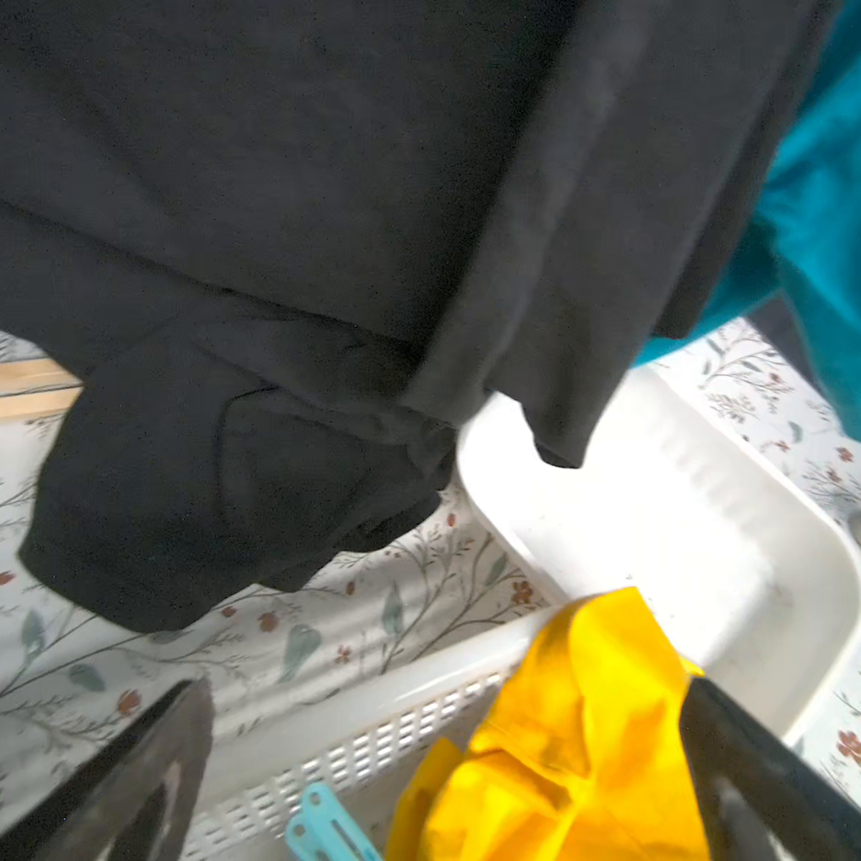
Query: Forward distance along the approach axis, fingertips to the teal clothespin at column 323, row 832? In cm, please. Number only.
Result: 3.9
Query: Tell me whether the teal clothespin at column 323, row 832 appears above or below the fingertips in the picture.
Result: below
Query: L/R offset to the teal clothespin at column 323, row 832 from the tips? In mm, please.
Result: left 46
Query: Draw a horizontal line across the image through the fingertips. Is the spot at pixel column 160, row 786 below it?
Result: yes
